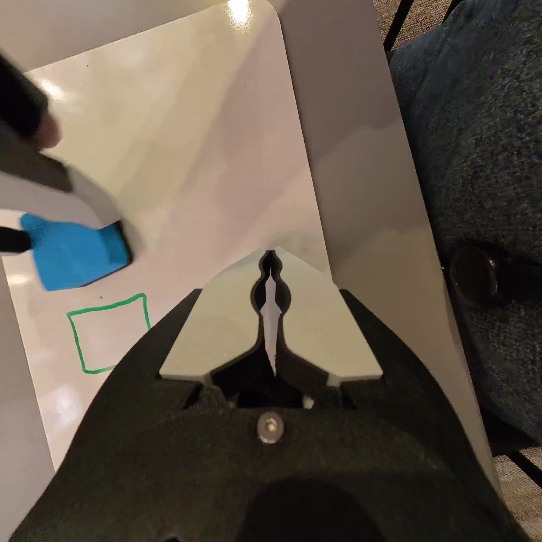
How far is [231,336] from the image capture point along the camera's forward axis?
0.243 ft

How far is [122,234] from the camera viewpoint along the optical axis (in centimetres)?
15.7

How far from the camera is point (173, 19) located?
0.14 m

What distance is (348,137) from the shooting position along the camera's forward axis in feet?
0.45

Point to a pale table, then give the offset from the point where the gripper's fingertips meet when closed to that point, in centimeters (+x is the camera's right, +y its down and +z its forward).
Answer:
(366, 176), offset (5.8, -4.7, -0.5)

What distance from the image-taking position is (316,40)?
13.6cm

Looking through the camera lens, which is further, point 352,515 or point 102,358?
point 102,358

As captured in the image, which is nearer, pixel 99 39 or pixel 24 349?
pixel 99 39

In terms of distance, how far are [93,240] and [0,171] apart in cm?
6.3

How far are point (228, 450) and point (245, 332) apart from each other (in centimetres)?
3.4

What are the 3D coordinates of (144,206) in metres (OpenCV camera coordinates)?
(-0.086, -0.044, 0.154)

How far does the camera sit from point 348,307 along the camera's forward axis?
86 mm

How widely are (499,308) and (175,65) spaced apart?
0.23 meters

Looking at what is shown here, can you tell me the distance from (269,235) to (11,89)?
0.391ft

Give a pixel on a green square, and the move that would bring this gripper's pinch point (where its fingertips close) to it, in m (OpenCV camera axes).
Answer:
(108, 331), offset (-0.117, 0.054, 0.019)

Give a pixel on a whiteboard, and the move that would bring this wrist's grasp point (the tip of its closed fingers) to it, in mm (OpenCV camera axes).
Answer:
(190, 146), offset (-53, -70, 5)

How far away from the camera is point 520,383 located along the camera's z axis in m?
0.11

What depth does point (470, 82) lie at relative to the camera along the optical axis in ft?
0.34

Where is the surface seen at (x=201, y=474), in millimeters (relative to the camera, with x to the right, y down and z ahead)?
(-13, 38, 43)

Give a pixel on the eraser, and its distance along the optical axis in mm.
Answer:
[79,252], 134 mm
